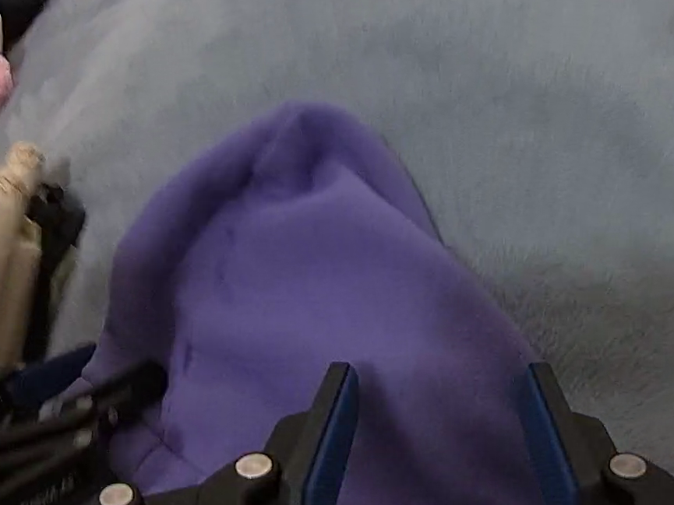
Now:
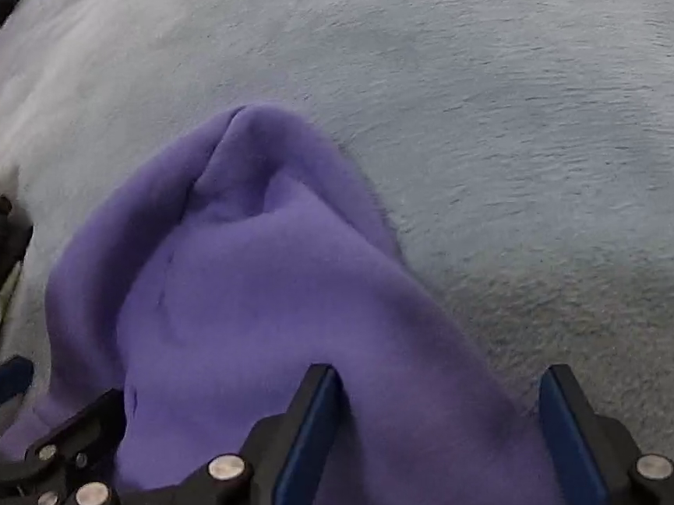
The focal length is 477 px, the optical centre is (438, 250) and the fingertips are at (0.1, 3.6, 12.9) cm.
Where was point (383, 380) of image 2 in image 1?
[415, 352]
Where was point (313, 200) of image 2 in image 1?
[358, 182]
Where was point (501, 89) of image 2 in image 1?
[517, 92]
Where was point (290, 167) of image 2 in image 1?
[337, 154]
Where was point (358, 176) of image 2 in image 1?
[400, 163]
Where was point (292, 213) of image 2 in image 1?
[339, 193]
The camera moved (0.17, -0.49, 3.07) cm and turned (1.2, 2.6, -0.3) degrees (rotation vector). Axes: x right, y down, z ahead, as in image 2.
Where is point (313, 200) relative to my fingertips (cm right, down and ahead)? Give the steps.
Same point in image 1: (358, 182)
Lens distortion: too large to triangulate
Estimated depth ≈ 14.3 cm
Right of the camera = (x - centre x) · depth / focal length = (313 - 438) · 14.3 / 477 = -3.7 cm
Down from the camera = (y - centre y) · depth / focal length = (200 - 250) · 14.3 / 477 = -1.5 cm
Offset = (right, down, depth) - fingertips = (-3.7, -1.5, 14.3) - (0.1, 3.6, 12.9) = (-3.8, -5.1, 1.4) cm
Between the fingers? no
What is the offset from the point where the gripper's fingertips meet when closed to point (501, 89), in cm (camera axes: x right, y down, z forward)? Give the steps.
Same point in image 1: (517, 92)
Lens distortion: small
Without the rotation = (517, 92) rotated by (-1.2, -2.6, 0.3) degrees = (495, 104)
Shift in y = 104 - 89 = 15 px
Pixels from centre = 104 - 250 = -146 px
Depth = (focal length · move down - pixels from centre · move ahead) / shift = (477 · (-0.49) - (-146) · 3.07) / 15 = (-233.73 - (-448.22)) / 15 = 214.49 / 15 = 14.3 cm
Right of the camera ≈ 2.0 cm
Down from the camera ≈ -5.1 cm
Offset = (right, down, depth) - fingertips = (2.0, -5.1, 14.3) - (0.1, 3.6, 12.9) = (1.9, -8.7, 1.4) cm
Between the fingers? no
